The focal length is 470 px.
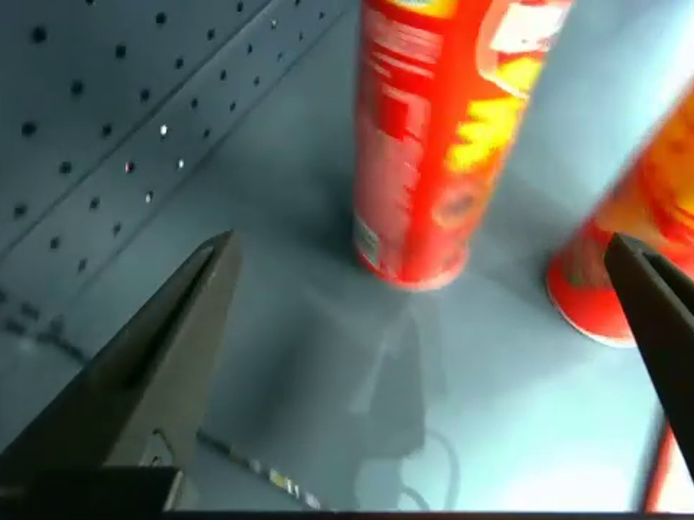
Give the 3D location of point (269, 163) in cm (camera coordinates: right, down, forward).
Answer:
(-4.8, -6.1, 30.9)

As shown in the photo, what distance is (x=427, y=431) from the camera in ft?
0.761

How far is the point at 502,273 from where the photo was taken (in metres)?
0.270

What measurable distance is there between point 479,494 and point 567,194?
0.616ft

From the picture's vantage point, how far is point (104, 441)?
0.229 feet

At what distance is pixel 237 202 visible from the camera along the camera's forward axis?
0.976 feet

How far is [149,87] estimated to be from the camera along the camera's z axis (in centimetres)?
25.2

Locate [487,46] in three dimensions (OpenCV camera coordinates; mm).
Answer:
(37, -56, 122)

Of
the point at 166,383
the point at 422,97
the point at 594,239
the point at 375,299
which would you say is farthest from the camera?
the point at 375,299

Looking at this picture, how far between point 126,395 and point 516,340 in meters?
0.217

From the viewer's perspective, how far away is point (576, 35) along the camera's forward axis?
361 millimetres

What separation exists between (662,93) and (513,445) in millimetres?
279

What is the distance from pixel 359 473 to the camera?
0.738 ft

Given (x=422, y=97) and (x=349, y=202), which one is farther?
(x=349, y=202)

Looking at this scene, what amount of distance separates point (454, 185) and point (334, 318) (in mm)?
115

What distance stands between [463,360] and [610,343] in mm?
81

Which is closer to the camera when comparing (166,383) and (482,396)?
(166,383)

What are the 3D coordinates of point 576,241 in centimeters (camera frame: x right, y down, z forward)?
(11.6, -0.9, 22.8)

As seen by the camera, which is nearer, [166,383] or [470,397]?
[166,383]

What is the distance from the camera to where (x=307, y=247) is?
11.14 inches

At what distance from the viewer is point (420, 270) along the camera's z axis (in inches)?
9.54

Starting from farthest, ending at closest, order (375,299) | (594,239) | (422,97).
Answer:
(375,299) → (594,239) → (422,97)

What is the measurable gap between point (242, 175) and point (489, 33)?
212mm
